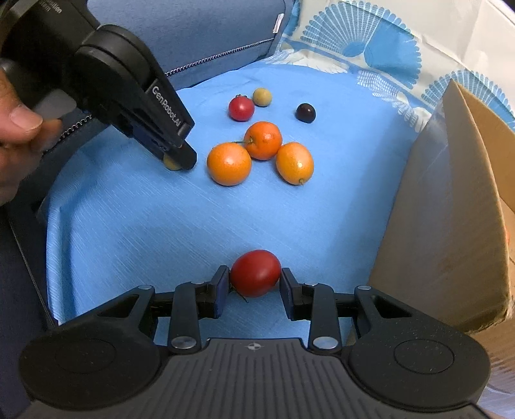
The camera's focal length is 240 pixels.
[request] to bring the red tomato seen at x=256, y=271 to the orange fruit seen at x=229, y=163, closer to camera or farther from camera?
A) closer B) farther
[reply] B)
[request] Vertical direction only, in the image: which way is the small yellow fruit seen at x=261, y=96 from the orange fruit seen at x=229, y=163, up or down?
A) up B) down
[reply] A)
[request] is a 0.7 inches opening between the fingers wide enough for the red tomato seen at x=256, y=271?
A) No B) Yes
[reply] A)
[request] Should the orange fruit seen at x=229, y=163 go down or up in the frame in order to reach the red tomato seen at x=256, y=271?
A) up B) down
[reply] B)
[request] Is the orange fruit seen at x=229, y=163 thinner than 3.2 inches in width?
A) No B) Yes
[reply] B)
